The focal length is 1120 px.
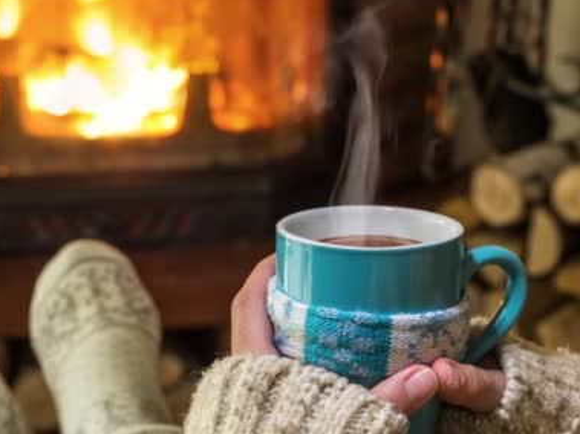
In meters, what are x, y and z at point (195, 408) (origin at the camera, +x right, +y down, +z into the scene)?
(-0.06, 0.12, 0.68)

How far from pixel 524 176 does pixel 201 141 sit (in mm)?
451

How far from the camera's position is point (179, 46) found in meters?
1.60

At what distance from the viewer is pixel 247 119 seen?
164 centimetres

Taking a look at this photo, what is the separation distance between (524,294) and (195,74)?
0.95 m

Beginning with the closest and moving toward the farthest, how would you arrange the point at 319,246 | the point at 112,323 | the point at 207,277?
the point at 319,246 → the point at 112,323 → the point at 207,277

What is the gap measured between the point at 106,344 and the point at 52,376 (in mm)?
86

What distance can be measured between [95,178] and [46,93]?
0.14 meters

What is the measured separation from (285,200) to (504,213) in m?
0.31

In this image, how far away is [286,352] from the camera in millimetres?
668

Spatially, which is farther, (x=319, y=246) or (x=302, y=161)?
(x=302, y=161)

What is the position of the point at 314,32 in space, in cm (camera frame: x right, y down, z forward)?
(4, -27, 164)

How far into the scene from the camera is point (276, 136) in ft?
5.43

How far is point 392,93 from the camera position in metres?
1.79

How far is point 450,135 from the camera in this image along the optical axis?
1.82 m

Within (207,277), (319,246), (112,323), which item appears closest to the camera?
(319,246)

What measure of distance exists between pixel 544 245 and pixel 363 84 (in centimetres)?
76

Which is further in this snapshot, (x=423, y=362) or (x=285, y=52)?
(x=285, y=52)

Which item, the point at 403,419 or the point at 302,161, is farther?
the point at 302,161

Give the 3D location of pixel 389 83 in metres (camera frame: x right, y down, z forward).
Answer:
(0.16, -0.21, 1.78)

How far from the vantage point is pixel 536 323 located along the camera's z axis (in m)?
1.50

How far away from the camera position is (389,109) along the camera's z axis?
1745 millimetres

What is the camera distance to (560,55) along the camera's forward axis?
1.78 meters
